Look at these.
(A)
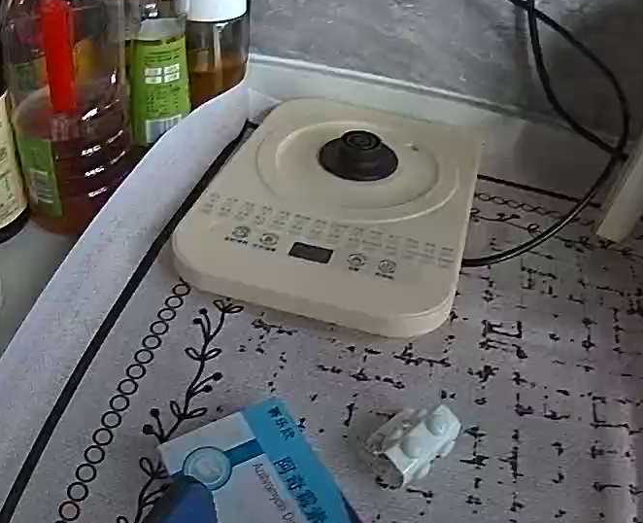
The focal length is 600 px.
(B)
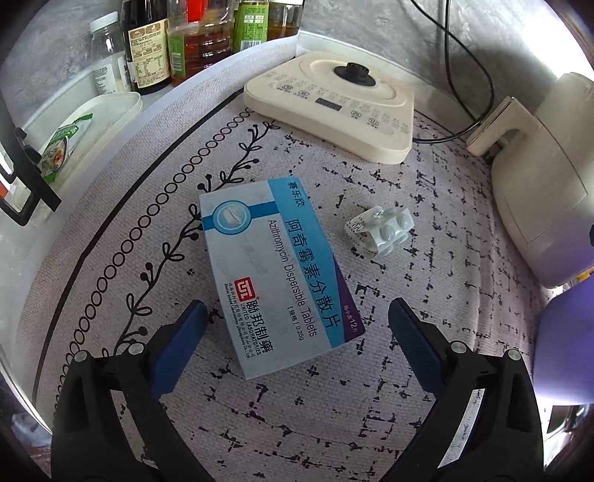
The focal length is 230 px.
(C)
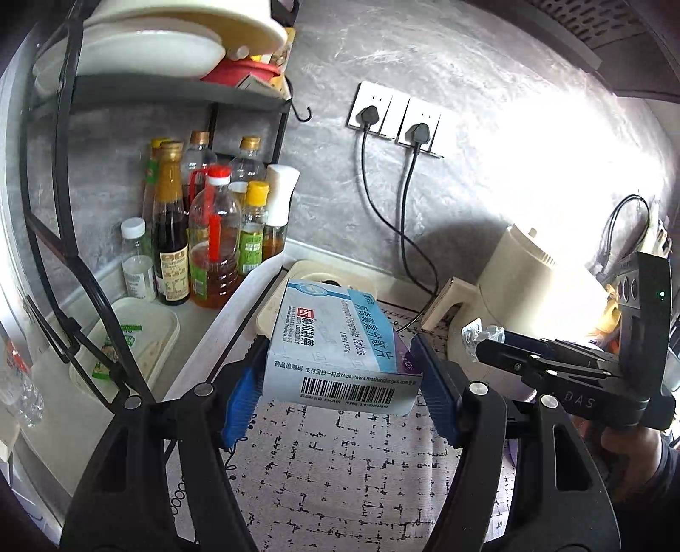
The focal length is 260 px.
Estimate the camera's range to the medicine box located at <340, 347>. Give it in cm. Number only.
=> 10.4
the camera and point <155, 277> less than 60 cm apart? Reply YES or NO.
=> YES
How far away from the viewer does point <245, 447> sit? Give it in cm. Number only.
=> 22.7
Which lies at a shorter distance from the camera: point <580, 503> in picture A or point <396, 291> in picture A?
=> point <580, 503> in picture A
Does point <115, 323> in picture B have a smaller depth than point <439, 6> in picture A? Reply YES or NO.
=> YES
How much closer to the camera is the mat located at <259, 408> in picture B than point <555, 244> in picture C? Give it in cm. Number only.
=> 33.1
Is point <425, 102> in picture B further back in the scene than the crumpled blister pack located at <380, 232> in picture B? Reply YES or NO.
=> YES
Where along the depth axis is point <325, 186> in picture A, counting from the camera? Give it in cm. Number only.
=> 40.1
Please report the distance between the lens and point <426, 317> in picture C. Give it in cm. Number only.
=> 44.8
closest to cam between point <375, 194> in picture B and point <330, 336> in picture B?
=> point <330, 336> in picture B
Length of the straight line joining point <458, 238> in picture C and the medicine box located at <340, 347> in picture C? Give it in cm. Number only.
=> 44.9
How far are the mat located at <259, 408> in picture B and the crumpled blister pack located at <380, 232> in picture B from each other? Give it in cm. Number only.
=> 12.4
